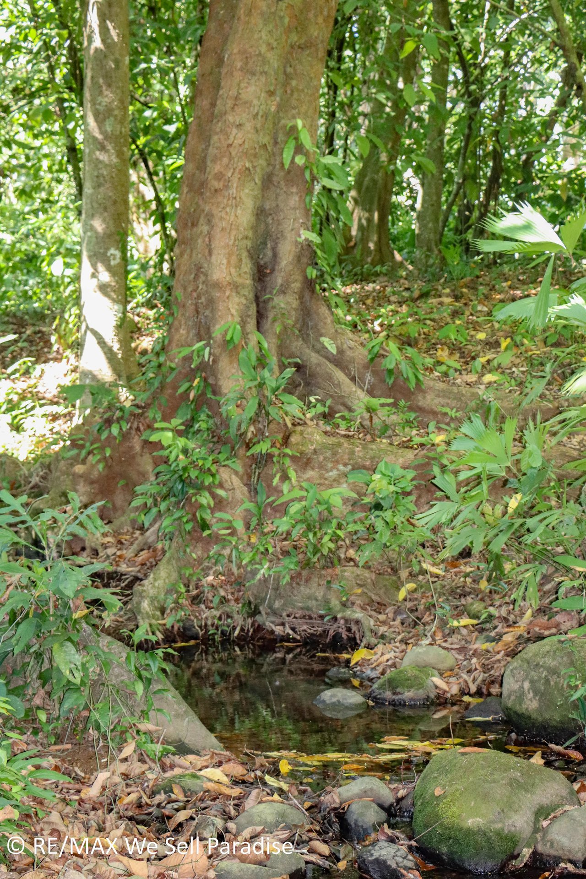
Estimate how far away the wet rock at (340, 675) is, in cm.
478.1
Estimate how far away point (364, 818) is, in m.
3.072
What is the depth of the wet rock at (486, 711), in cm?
412.9
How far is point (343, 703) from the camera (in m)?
4.355
